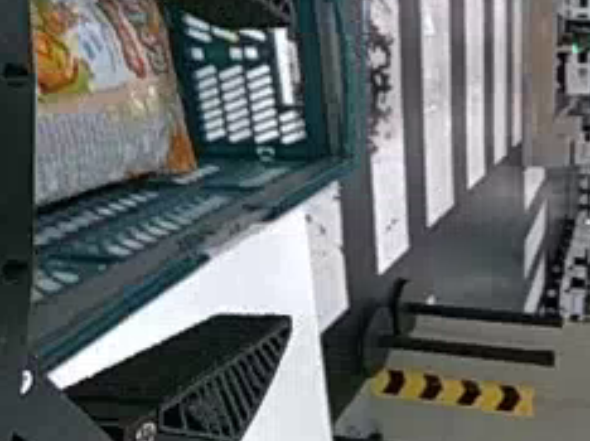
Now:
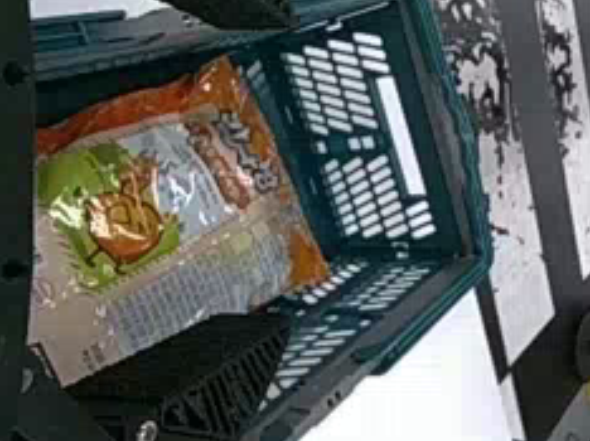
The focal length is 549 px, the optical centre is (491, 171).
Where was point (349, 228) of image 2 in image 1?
[214, 132]
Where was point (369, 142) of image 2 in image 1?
[252, 52]
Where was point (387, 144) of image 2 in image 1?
[271, 55]
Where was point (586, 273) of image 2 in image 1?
[382, 269]
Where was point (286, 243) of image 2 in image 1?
[168, 124]
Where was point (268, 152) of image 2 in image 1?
[161, 38]
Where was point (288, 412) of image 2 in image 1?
[195, 233]
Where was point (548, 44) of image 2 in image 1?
[370, 42]
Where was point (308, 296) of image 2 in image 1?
[179, 178]
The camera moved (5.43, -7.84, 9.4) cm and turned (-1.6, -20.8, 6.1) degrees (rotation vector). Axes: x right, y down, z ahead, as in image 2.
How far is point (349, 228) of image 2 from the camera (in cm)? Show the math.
In image 1: (214, 132)
Lens distortion: small
Corrected for the turn = (214, 132) rotated by (1.6, 20.8, -6.1) degrees = (430, 138)
Disparity in y = 138 - 228 = -90 px
Pixels from centre = 138 - 171 = -33 px
Depth = (focal length * move down - pixels from centre * move ahead) / disparity = (549 * (-7.84) - (-33) * 9.4) / (-90) = (-4304.16 - (-310.2)) / (-90) = -3993.96 / (-90) = 44.4 cm
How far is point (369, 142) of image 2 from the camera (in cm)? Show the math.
In image 1: (252, 52)
Lens distortion: small
Corrected for the turn = (252, 52) rotated by (1.6, 20.8, -6.1) degrees = (453, 61)
Disparity in x = 453 - 369 = 84 px
Pixels from centre = 453 - 491 = -38 px
Depth = (focal length * move right - pixels from centre * move ahead) / disparity = (549 * 5.43 - (-38) * 9.4) / 84 = (2981.07 - (-357.2)) / 84 = 3338.27 / 84 = 39.7 cm
